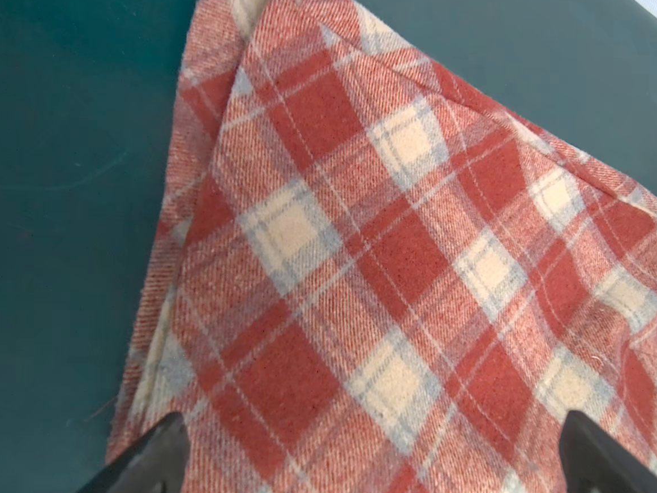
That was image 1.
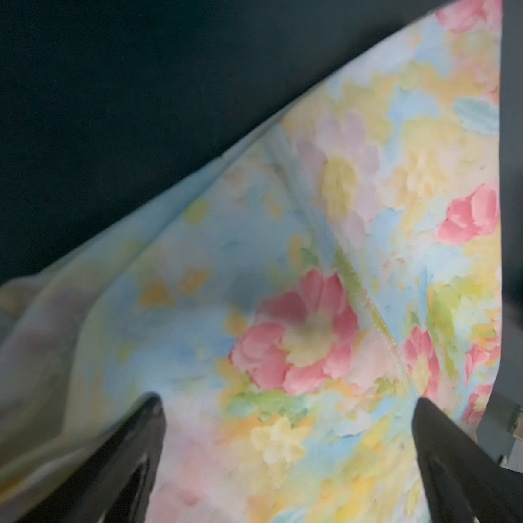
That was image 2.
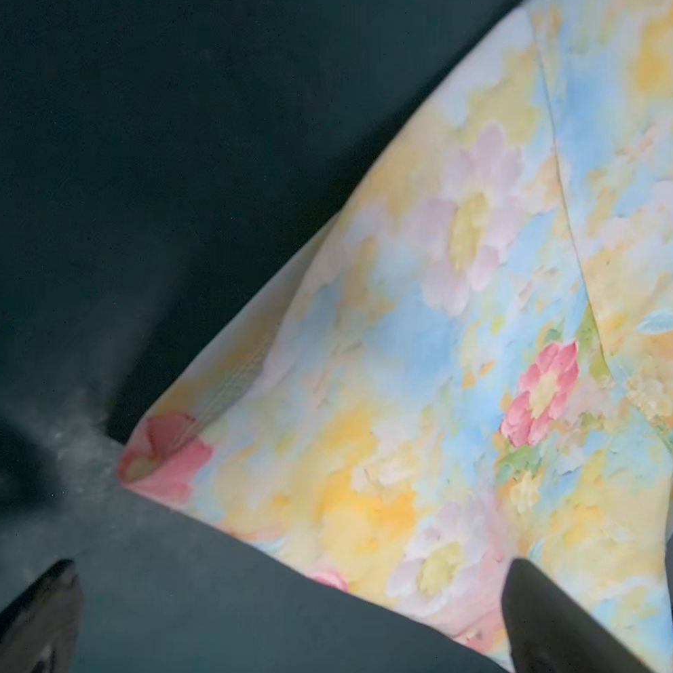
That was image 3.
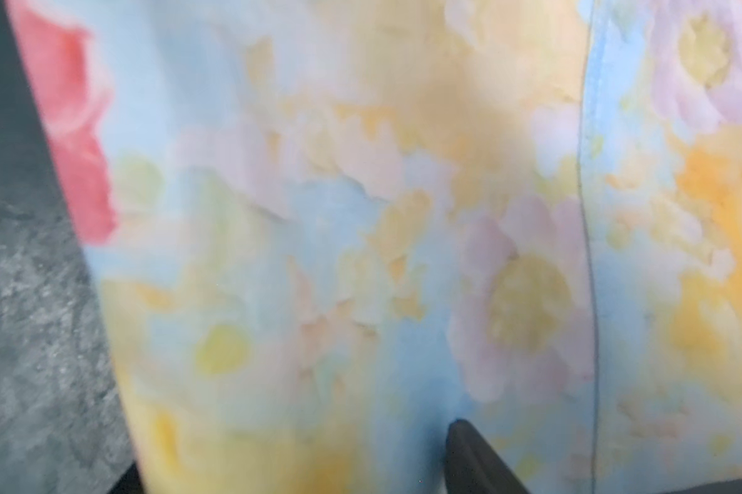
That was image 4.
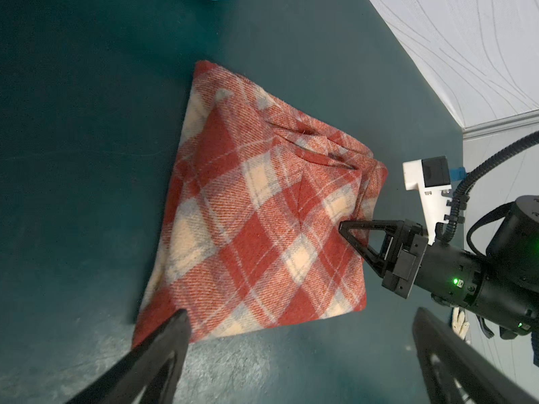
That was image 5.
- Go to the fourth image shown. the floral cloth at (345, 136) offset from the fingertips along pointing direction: 30 millimeters.
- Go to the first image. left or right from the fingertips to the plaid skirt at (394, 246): Right.
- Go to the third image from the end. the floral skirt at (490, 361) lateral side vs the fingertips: Right.
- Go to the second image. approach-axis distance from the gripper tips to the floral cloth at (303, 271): 34 millimeters.
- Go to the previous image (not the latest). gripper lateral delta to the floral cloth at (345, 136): 9 millimeters right.
